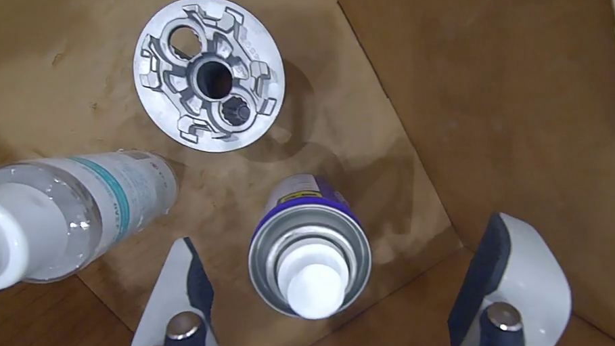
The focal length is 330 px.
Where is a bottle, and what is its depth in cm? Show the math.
Pixel: (65, 214)
Edge pixels: (37, 161), (60, 280)
Size in the image = √((60 - 37)² + (280 - 161)²) = 121 px
Actual size ≈ 4.4 cm
Depth = focal length × actual size / size in the image = 330 × 4.4 / 121 = 12.0 cm
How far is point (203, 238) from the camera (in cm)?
20.5
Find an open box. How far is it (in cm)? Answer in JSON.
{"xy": [536, 25], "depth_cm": 7.4}
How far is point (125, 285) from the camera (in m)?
0.20
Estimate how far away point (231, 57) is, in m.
0.14
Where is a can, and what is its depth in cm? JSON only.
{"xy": [310, 254], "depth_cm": 10.8}
